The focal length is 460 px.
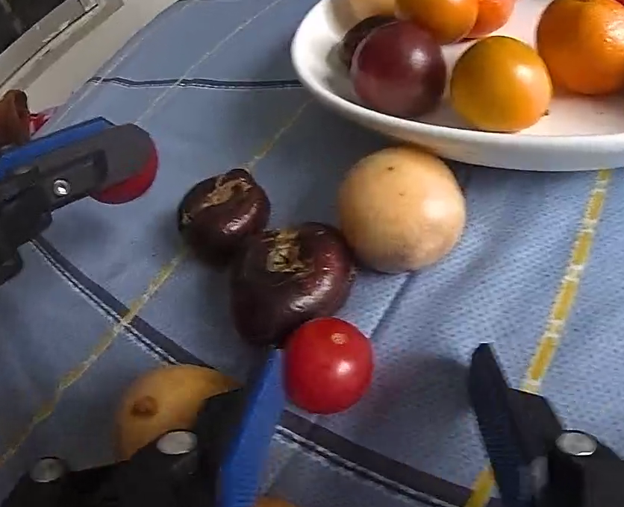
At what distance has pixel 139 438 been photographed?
0.358 ft

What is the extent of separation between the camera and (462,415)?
0.12 m

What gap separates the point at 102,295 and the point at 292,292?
0.12 metres

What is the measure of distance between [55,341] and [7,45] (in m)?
1.33

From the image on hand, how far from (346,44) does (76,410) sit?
0.697 feet

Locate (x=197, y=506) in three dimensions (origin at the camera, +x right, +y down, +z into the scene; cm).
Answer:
(-2.1, 4.2, 6.8)

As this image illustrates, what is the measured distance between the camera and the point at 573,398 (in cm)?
10.6

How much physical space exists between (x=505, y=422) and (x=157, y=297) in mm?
156

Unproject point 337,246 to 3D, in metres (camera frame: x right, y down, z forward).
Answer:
(0.008, -0.002, 0.149)

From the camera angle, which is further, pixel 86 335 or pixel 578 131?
pixel 86 335

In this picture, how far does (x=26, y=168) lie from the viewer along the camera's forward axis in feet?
0.39

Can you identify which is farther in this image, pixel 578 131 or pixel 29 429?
pixel 29 429

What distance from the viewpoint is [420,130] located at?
137mm

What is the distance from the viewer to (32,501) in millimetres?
61

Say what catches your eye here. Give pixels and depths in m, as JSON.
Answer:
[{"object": "tan round fruit", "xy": [401, 208], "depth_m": 0.136}, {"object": "small red tomato", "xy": [331, 364], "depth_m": 0.119}, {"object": "white plate", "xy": [525, 156], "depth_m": 0.125}]

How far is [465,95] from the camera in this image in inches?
6.03

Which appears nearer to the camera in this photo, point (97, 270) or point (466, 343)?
point (466, 343)

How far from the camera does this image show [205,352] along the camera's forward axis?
0.545 feet
